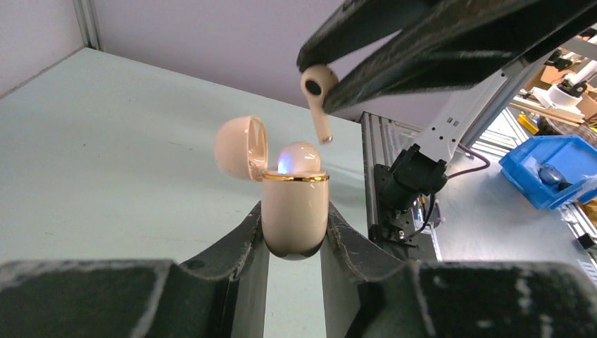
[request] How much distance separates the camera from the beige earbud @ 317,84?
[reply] 11.7 cm.
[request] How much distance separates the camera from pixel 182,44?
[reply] 75.1 cm.
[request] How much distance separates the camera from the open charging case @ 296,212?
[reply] 9.2 cm.
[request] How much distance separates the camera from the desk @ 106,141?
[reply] 54.3 cm.
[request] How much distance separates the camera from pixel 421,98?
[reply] 78.8 cm.
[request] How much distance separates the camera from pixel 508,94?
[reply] 72.4 cm.
